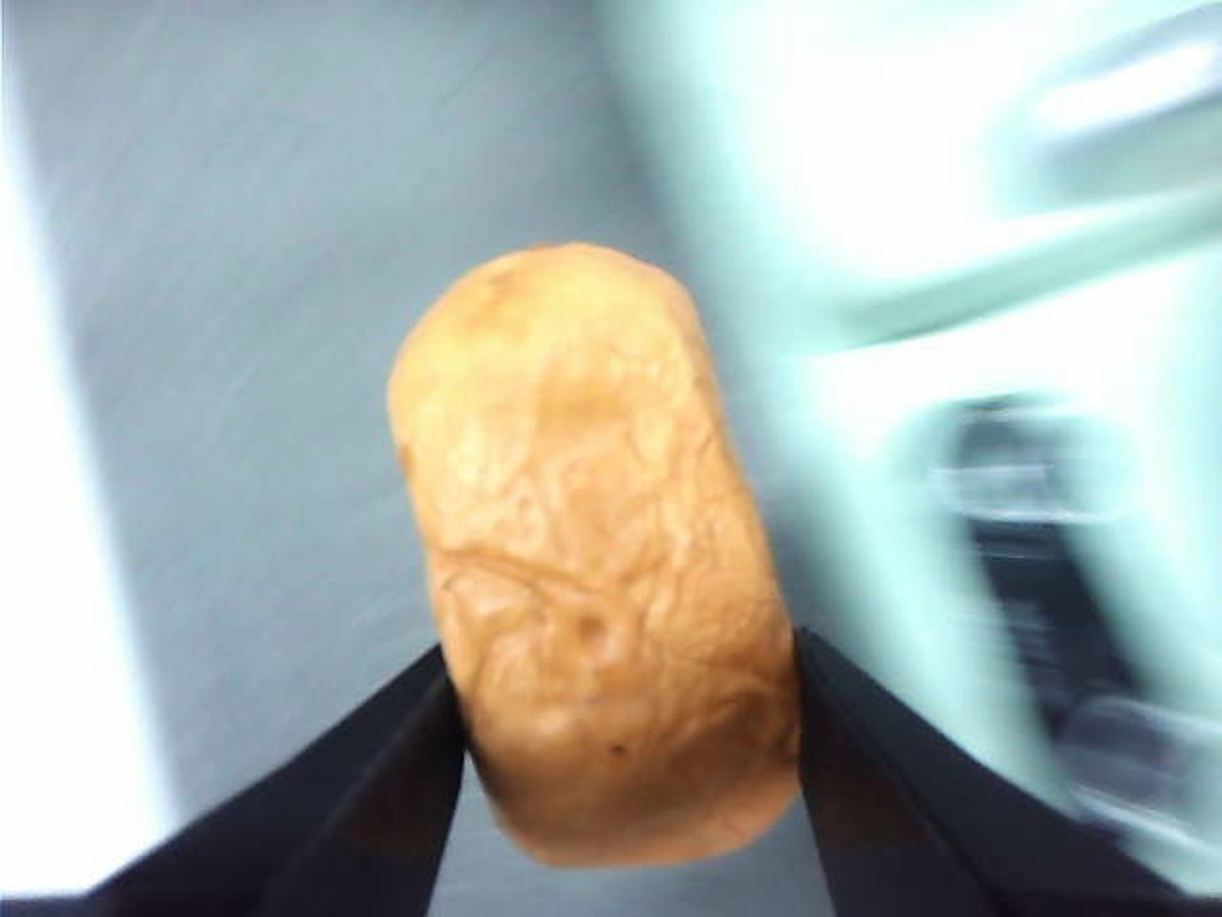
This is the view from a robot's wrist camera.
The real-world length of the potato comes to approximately 85 millimeters.
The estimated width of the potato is 45 millimeters.
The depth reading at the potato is 105 millimeters.
